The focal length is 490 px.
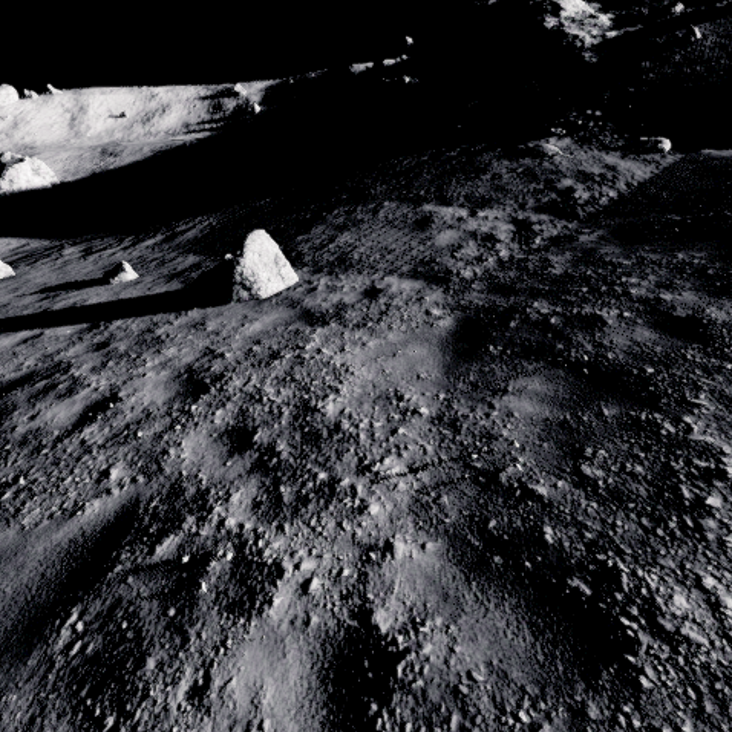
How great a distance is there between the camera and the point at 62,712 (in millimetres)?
2330

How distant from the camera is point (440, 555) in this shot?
2.90 m

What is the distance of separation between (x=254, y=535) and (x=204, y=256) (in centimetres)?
1139

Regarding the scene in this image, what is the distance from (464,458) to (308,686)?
182 cm

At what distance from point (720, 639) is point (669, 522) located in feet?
2.15

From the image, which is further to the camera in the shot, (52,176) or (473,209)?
(52,176)

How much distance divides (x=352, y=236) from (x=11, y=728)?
33.1ft

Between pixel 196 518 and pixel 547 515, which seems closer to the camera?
pixel 547 515

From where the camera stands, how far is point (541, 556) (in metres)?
2.75

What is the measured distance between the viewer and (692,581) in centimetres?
245

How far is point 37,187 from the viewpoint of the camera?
3128 cm

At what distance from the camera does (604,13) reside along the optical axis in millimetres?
25189

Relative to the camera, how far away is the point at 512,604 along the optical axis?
2537 millimetres

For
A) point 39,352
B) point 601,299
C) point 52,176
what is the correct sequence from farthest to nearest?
point 52,176
point 39,352
point 601,299

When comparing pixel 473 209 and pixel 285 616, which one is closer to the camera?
pixel 285 616

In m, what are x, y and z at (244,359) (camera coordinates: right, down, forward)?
(-1.47, -0.10, 5.83)

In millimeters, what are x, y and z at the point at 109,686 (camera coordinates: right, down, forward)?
(-1250, 1550, 2411)

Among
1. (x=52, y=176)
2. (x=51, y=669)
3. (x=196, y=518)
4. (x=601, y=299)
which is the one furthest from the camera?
(x=52, y=176)

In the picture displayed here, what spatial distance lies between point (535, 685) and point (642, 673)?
431 millimetres

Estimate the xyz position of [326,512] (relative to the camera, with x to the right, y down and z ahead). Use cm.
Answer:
(-27, 97, 332)

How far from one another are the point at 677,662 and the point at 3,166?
137 ft

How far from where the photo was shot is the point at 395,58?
30179 mm

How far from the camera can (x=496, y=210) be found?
1079 cm
